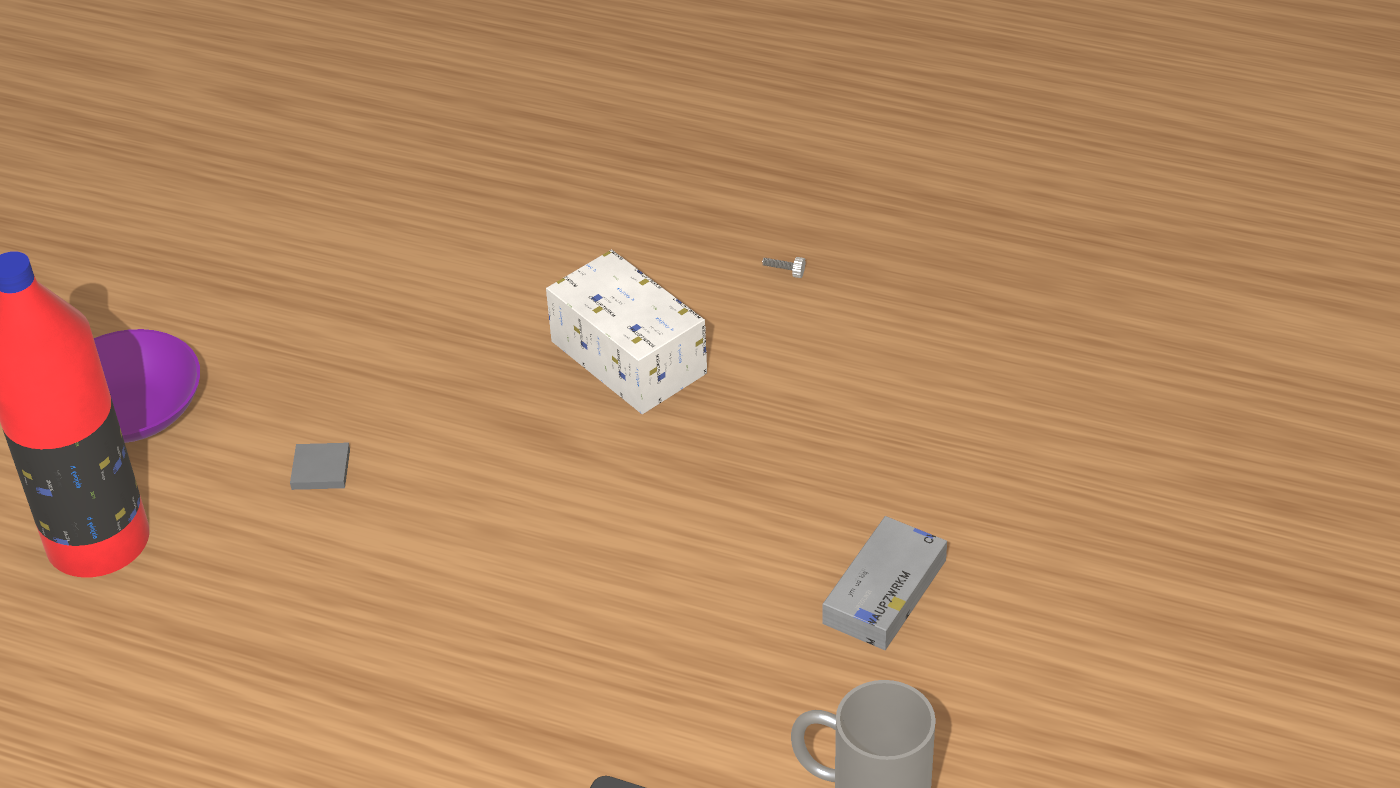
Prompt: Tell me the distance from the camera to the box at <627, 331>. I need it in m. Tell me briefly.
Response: Roughly 2.04 m.

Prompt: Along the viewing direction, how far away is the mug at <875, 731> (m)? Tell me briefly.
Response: 1.74 m from the camera.

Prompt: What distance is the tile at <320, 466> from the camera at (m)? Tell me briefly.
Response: I'd estimate 2.01 m.

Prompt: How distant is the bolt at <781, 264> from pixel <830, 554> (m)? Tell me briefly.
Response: Straight line: 0.35 m.

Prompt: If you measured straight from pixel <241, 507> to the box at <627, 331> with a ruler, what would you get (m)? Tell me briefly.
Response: Best guess: 0.37 m.

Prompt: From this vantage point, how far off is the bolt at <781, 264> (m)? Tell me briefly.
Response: Looks like 2.18 m.

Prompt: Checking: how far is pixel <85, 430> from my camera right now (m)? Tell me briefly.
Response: Somewhere near 1.84 m.

